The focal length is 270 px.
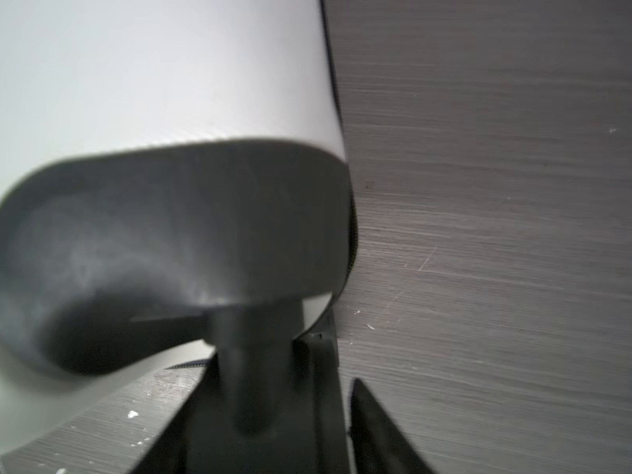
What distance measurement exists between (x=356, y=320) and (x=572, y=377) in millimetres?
188

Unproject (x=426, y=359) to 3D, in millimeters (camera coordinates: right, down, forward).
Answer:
(100, 107, 261)

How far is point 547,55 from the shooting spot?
10.99 inches

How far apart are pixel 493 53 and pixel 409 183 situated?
5.58 inches

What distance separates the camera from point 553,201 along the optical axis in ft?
0.886

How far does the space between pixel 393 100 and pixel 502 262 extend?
6.90 inches

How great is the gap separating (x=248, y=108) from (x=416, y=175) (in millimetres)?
248

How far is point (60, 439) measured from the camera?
0.257 m

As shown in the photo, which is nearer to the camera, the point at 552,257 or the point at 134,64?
the point at 134,64

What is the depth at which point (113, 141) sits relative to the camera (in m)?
0.046

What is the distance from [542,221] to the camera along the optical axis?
26.9cm

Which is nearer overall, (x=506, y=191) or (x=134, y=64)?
(x=134, y=64)

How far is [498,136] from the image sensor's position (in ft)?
0.899

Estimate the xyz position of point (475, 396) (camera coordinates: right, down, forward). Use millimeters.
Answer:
(142, 135, 259)

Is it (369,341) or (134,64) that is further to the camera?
(369,341)

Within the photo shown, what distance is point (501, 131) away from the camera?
274mm

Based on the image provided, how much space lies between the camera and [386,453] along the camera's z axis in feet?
0.207

